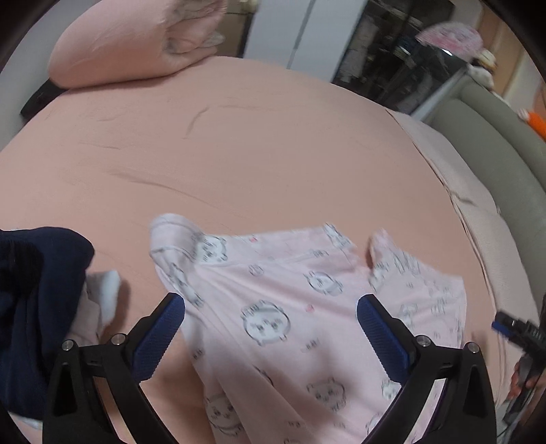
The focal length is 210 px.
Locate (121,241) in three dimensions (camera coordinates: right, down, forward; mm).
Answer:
(-164, 8, 192)

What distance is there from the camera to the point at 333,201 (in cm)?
31.2

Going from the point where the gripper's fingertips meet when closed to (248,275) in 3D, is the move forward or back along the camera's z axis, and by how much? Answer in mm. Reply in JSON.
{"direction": "forward", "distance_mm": 77}

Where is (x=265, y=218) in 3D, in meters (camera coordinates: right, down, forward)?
(-0.006, -0.020, 0.259)

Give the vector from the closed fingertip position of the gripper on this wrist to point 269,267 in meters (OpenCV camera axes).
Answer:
(-0.001, -0.001, 0.086)

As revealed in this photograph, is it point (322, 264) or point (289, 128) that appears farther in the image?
point (289, 128)

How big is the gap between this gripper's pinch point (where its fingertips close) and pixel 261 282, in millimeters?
76

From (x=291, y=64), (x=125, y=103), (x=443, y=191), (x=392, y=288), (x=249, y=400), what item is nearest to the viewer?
(x=249, y=400)

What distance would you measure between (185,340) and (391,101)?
7.401 ft

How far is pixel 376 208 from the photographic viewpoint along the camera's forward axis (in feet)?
1.097

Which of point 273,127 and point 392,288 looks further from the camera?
point 273,127

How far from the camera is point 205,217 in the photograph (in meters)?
0.238

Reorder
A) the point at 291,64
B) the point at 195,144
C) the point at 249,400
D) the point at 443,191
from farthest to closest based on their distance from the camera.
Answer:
the point at 291,64
the point at 443,191
the point at 195,144
the point at 249,400

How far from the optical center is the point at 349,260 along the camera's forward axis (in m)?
0.242

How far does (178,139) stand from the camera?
1.008 feet

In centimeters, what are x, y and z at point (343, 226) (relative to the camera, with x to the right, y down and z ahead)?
(10.3, -1.1, 28.6)

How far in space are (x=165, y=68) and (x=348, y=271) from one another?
2.370 ft

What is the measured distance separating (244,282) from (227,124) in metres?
0.314

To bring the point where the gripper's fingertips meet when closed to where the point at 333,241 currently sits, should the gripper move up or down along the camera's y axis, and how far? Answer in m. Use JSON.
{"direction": "up", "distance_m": 0.026}

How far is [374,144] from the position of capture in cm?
51.0

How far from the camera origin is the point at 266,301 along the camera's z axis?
19.4cm

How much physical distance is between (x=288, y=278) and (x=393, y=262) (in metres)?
0.147

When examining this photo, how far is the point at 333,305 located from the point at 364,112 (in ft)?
2.674

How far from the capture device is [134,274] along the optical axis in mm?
178

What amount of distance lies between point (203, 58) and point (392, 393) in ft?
3.871

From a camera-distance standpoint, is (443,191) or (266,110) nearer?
(266,110)

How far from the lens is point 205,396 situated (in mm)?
132
